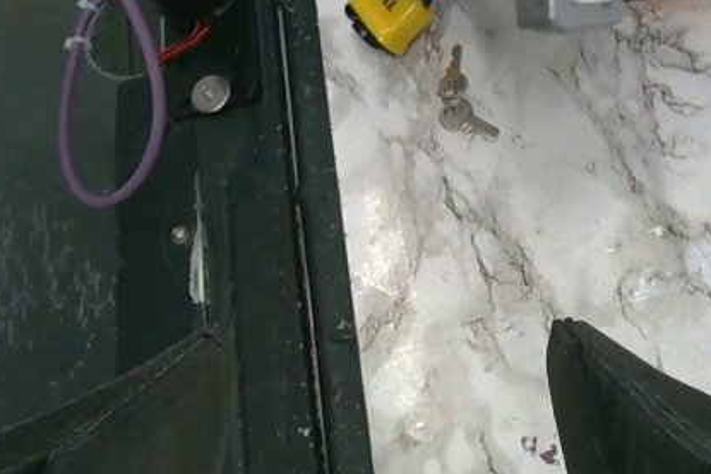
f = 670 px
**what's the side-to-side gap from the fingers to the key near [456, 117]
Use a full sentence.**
The left/right displacement of the key near [456, 117] relative to the tool tip is 29 millimeters right.

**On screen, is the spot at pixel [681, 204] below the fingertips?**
No.

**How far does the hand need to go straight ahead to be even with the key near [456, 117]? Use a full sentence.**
Along the tool axis, the key near [456, 117] sits beyond the tool tip by 248 millimeters.

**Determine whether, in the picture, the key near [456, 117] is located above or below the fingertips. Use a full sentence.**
In the picture, the key near [456, 117] is above the fingertips.

